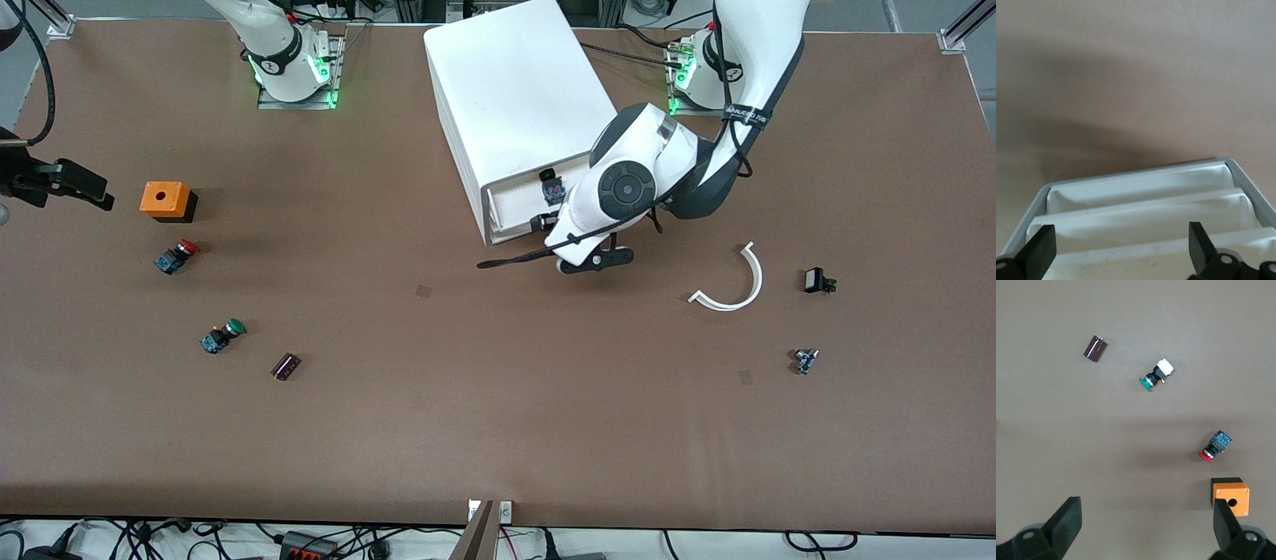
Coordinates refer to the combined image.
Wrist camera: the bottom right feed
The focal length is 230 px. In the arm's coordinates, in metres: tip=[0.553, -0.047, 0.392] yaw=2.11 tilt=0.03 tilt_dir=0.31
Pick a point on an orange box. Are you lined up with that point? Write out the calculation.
Orange box: pixel (1230, 496)
Spot straight below the gripper: (1159, 422)
Gap right in the image ≈ 0.163 m
Gap up in the image ≈ -0.168 m
Image right, in the arm's axes = (cos(yaw), sin(yaw)) = (cos(2.11), sin(2.11)) = (-0.513, 0.858)
Image up, in the arm's axes = (-sin(yaw), cos(yaw)) = (-0.858, -0.513)
Move = gap right × image right + gap up × image up = 0.163 × (-0.513, 0.858) + (-0.168) × (-0.858, -0.513) = (0.061, 0.226) m
Target = tip + move = (0.553, -0.047) + (0.061, 0.226) = (0.614, 0.179) m
Distance to move = √(0.061² + 0.226²) = 0.234 m
Lined up (within 0.02 m)? 0.234 ≥ 0.02, so no
